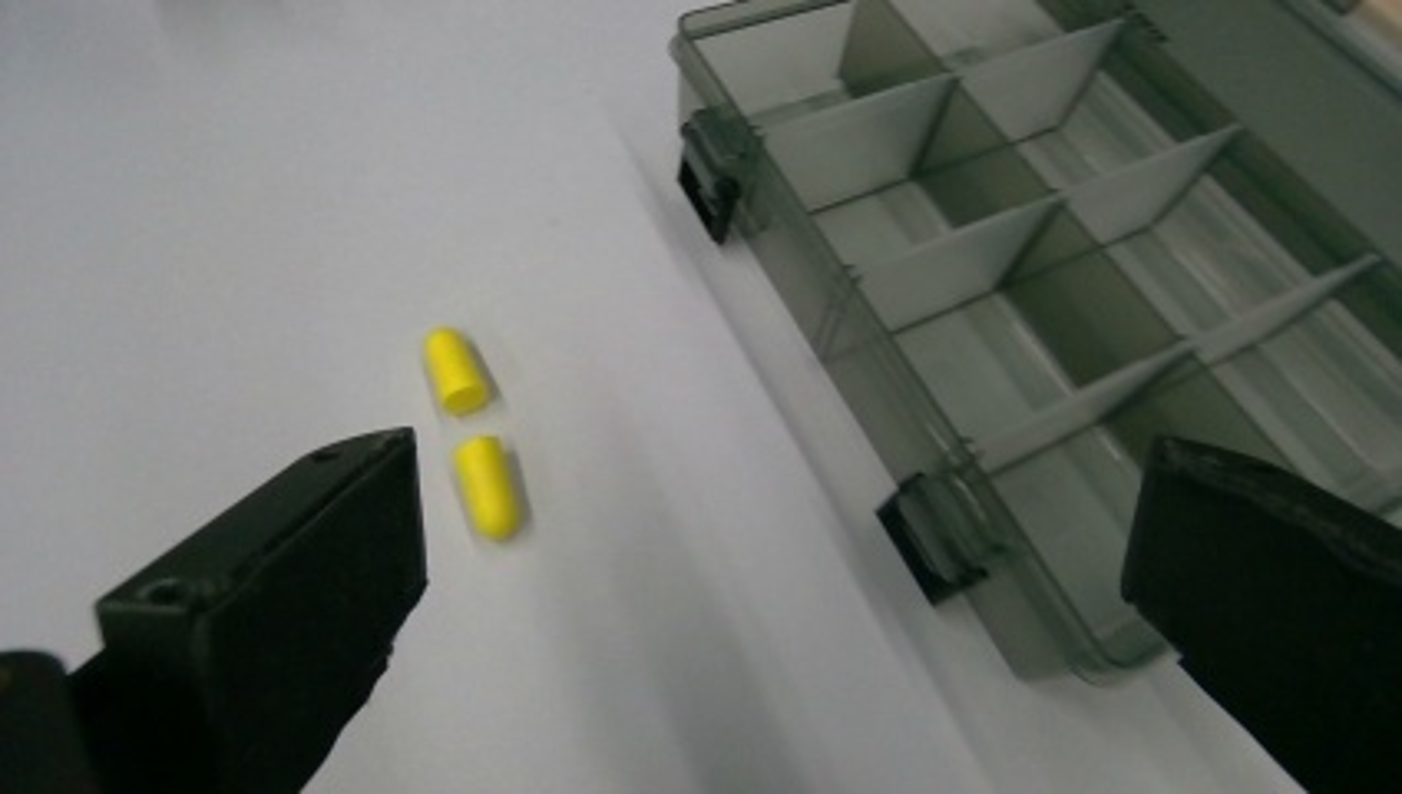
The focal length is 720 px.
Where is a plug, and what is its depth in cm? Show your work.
Position in the image: (457, 368)
Opposite edges: (434, 334), (472, 411)
Size in pixels = √((472 − 434)² + (411 − 334)²) = 86 px
Real size ≈ 2.4 cm
Distance = focal length × real size ÷ size in pixels = 720 × 2.4 ÷ 86 = 20.1 cm
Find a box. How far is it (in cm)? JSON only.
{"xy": [828, 355], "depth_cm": 19.7}
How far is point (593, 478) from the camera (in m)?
0.188
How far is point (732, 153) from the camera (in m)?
0.194
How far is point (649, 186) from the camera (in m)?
0.233
